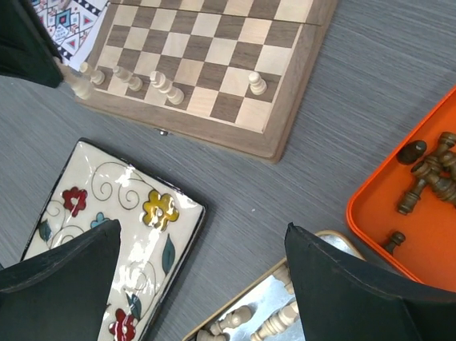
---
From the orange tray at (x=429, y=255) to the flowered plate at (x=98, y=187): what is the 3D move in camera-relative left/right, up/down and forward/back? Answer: 13.0 inches to the left, 2.4 inches up, 5.2 inches forward
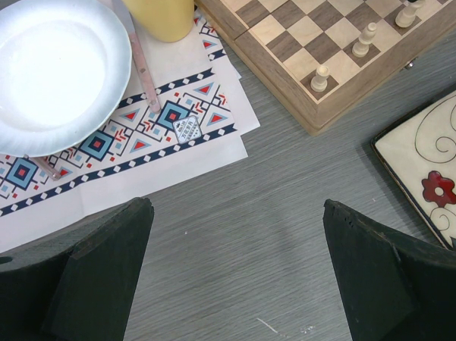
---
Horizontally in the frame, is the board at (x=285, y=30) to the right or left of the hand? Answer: right
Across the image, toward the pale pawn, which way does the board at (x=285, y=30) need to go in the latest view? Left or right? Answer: right
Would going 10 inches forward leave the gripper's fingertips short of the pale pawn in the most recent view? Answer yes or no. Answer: no
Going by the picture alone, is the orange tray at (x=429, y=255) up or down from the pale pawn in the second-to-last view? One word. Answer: up
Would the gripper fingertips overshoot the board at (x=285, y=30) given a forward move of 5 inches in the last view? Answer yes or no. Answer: no
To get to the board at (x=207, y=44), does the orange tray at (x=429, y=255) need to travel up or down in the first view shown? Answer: up
